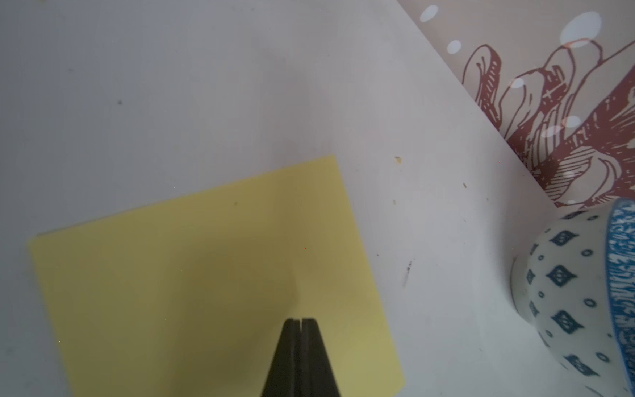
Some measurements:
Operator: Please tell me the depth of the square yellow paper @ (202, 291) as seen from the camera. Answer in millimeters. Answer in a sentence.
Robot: The camera sees the square yellow paper @ (202, 291) at a depth of 92mm.
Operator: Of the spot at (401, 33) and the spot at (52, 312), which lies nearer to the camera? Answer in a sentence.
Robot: Of the spot at (401, 33) and the spot at (52, 312), the shallower in depth is the spot at (52, 312).
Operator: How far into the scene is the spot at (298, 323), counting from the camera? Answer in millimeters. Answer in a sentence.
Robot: The spot at (298, 323) lies at roughly 100mm from the camera.
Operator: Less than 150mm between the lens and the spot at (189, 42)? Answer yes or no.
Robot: yes
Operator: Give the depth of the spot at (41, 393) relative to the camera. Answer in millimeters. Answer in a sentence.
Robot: The z-distance from the camera to the spot at (41, 393) is 69mm.
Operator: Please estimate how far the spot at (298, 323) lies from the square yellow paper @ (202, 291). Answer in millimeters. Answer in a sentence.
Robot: The distance from the spot at (298, 323) to the square yellow paper @ (202, 291) is 40mm.
